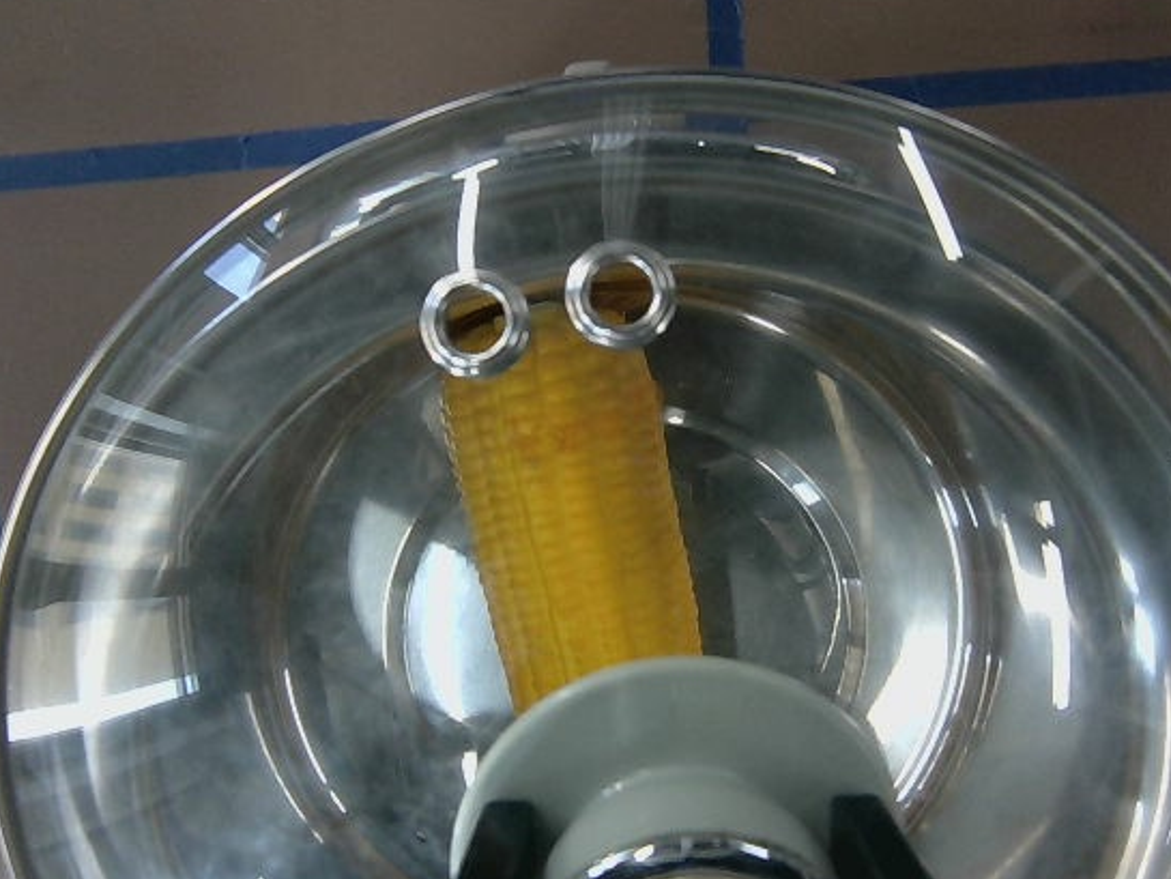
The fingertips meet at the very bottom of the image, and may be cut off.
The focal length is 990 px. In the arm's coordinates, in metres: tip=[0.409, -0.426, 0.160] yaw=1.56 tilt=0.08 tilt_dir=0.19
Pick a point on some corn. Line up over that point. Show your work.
Corn: pixel (568, 527)
Going straight down, the gripper lands at: (635, 581)
Offset right in the picture ≈ -0.018 m
Offset up in the picture ≈ 0.039 m
Picture right, in the arm's axes = (cos(yaw), sin(yaw)) = (cos(1.56), sin(1.56)) = (0.011, 1.000)
Picture up, in the arm's axes = (-sin(yaw), cos(yaw)) = (-1.000, 0.011)
Move = offset right * picture right + offset up * picture up = -0.018 * (0.011, 1.000) + 0.039 * (-1.000, 0.011) = (-0.039, -0.018) m
Target = tip + move = (0.409, -0.426) + (-0.039, -0.018) = (0.370, -0.444) m
Distance to move = sqrt((-0.039)^2 + (-0.018)^2) = 0.043 m
Already lined up (within 0.02 m)? 0.043 >= 0.02, so no
